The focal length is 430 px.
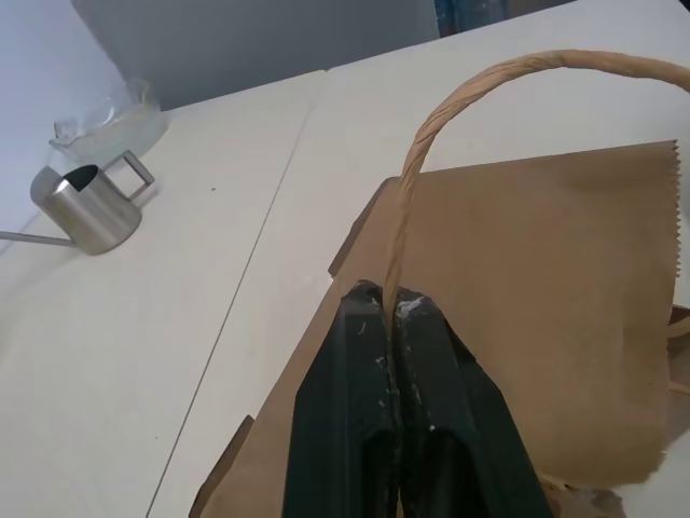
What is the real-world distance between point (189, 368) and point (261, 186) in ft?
0.696

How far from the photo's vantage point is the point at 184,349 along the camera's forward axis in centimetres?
32.1

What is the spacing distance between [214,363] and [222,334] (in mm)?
25

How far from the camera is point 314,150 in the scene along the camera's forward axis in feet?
1.504

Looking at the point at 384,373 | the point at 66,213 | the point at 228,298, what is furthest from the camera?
the point at 66,213

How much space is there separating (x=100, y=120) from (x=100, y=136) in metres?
0.145

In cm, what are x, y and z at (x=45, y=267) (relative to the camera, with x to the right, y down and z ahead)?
(-34.9, 0.5, 49.0)

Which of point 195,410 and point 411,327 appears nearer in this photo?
point 411,327

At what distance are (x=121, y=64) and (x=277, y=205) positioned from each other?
1.860 ft

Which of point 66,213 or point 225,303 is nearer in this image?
point 225,303

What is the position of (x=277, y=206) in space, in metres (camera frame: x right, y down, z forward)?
(-0.064, -0.053, 0.408)

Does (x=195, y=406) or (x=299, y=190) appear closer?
(x=195, y=406)

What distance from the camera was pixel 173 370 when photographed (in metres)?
0.311

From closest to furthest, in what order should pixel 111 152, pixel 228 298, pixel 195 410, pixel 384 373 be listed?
pixel 384 373
pixel 195 410
pixel 228 298
pixel 111 152

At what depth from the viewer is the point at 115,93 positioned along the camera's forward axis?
26.76 inches

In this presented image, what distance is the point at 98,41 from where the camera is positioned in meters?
0.727

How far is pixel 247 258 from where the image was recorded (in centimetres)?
37.0

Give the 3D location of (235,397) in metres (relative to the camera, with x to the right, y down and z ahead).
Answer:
(-0.071, 0.089, 0.276)

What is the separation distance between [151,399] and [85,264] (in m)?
0.240

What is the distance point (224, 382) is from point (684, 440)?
245 mm

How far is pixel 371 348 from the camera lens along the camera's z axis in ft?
0.225

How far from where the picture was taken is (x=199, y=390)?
0.953ft

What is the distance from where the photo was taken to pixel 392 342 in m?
0.073
